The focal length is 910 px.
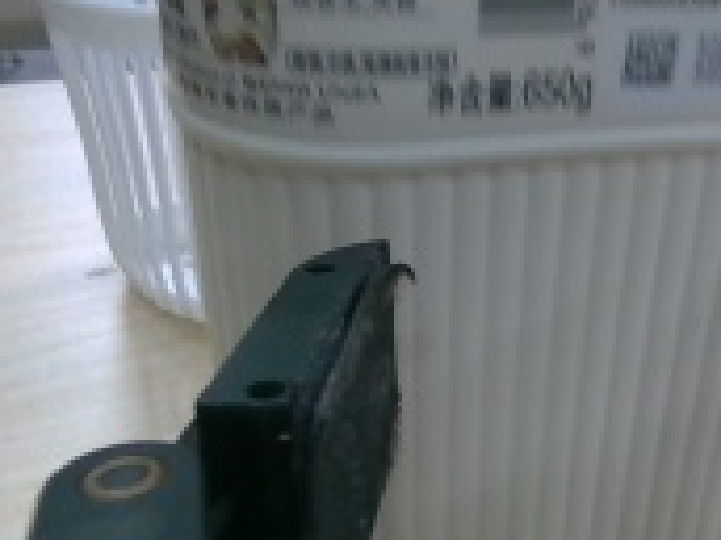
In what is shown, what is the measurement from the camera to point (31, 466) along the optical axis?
0.788 ft

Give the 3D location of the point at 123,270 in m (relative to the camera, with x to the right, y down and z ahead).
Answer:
(-0.071, 0.000, 0.299)

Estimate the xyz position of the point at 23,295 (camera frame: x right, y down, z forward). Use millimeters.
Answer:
(-104, 8, 313)

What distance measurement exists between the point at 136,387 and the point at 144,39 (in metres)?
0.095

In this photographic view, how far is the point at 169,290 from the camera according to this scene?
28.9 cm

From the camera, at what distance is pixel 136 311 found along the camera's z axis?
0.998 feet

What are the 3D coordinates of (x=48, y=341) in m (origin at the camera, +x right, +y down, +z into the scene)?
(-0.089, 0.021, 0.288)

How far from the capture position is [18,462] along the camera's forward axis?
0.241 m

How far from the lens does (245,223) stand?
0.125 m

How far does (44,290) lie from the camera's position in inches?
12.38

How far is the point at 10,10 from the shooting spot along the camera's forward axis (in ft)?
4.887

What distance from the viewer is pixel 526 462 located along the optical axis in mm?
138

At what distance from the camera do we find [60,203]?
0.375 m
